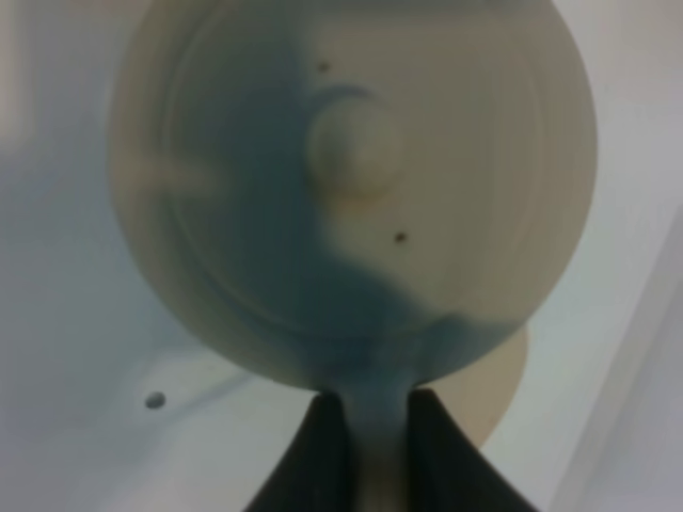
I'd like to know the distance between the surface at <191, 490> and the surface at <38, 177>. Give it in m. Round it.
0.14
I'd like to know the distance between the surface at <31, 49> and the surface at <649, 491>. Give it in m. Round it.
0.49
I'd like to know the distance between the surface at <90, 239> and the surface at <623, 47>. Give it in m. Round it.
0.24
Tell me the distance between the camera and the surface at <191, 490>. Give it in m. Round it.
0.24
In this image, which is closer: the surface at <31, 49> or the surface at <623, 47>?
surface at <31, 49>
